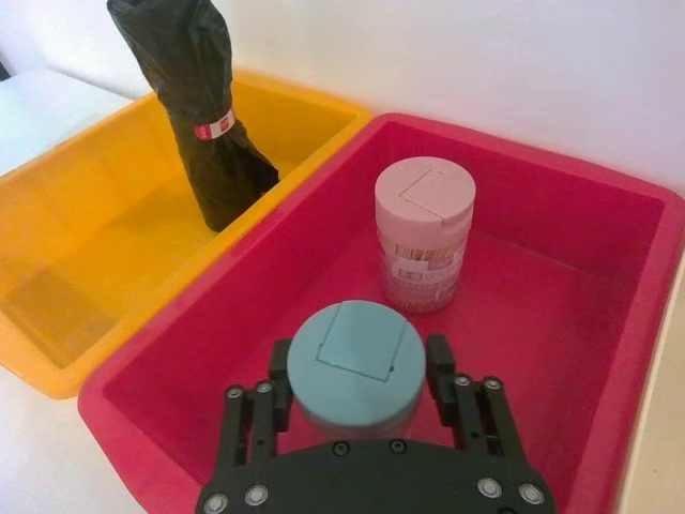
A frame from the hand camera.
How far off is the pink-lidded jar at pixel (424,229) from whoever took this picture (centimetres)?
Somewhere near 19.8cm.
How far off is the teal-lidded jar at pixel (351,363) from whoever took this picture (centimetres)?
Somewhere near 15.0cm.
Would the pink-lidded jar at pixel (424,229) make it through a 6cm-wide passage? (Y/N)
Y
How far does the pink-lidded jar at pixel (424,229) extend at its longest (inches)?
3.5in, roughly.
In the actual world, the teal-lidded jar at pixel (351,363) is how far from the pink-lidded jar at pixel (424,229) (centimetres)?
roughly 7.9cm
